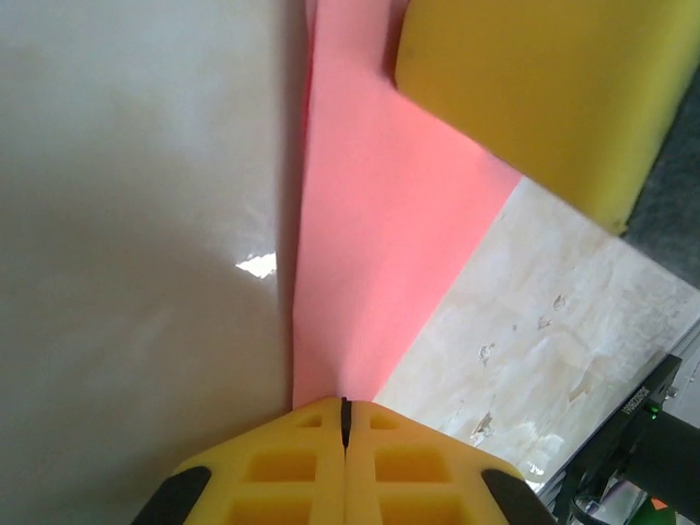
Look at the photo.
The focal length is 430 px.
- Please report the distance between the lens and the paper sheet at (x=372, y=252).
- approx. 8 cm
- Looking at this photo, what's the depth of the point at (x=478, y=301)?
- approx. 12 cm
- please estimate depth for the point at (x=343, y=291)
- approx. 8 cm
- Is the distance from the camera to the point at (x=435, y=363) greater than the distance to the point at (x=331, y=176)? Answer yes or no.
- yes
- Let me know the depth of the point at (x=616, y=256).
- approx. 19 cm
